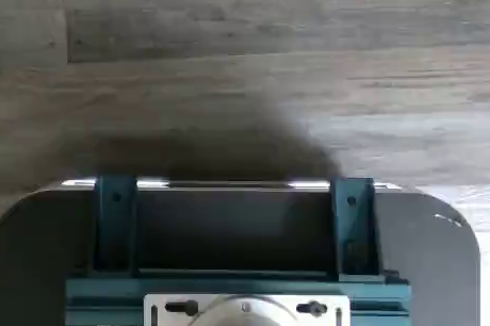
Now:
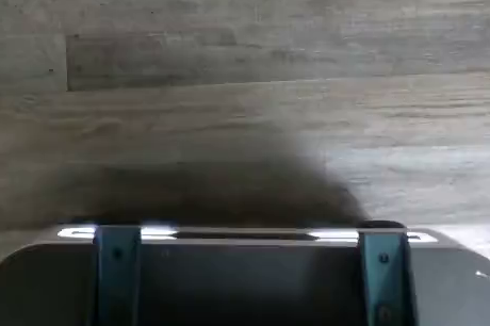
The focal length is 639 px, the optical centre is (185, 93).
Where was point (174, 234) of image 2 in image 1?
[166, 185]
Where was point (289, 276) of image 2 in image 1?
[268, 218]
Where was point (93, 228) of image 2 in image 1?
[93, 180]
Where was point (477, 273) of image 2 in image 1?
[436, 215]
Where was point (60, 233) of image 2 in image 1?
[63, 183]
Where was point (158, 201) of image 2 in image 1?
[152, 166]
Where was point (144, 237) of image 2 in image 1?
[139, 185]
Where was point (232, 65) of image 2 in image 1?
[222, 39]
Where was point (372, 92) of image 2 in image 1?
[351, 63]
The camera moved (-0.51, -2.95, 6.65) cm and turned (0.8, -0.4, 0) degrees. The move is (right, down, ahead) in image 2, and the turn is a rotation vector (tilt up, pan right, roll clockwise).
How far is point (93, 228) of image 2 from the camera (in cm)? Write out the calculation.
Match in image 1: (93, 180)
Lens distortion: small
With the camera's turn undone = (93, 180) rotated by (-0.8, 0.4, 0) degrees = (97, 189)
Disparity in y = 189 − 228 = -39 px
Pixels from centre = 189 − 93 = 96 px
Depth = (focal length × move down − pixels from centre × move ahead) ÷ disparity = (639 × (-2.95) − 96 × 6.65) ÷ (-39) = (-1885.05 − 638.4) ÷ (-39) = -2523.45 ÷ (-39) = 64.7 cm
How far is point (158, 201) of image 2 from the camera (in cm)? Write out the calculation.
Match in image 1: (152, 166)
Lens distortion: small
With the camera's turn undone = (152, 166) rotated by (-0.8, 0.4, 0) degrees = (156, 175)
Disparity in y = 175 − 201 = -26 px
Pixels from centre = 175 − 93 = 82 px
Depth = (focal length × move down − pixels from centre × move ahead) ÷ disparity = (639 × (-2.95) − 82 × 6.65) ÷ (-26) = (-1885.05 − 545.3) ÷ (-26) = -2430.35 ÷ (-26) = 93.5 cm
